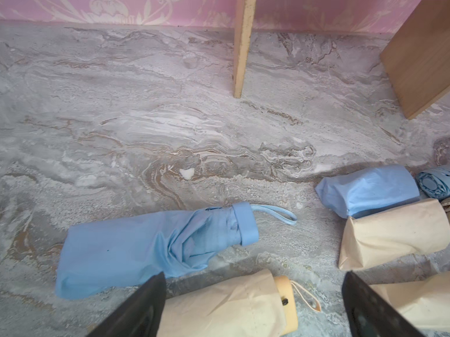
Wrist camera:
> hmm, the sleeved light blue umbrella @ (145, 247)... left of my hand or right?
left
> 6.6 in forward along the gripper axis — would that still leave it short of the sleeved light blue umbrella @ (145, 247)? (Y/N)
N
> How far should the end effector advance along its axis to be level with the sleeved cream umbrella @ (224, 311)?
5 cm
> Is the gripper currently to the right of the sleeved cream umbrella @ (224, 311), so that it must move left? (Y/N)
Y
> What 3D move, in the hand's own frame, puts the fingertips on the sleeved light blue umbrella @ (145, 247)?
left 11 cm; down 7 cm; forward 8 cm
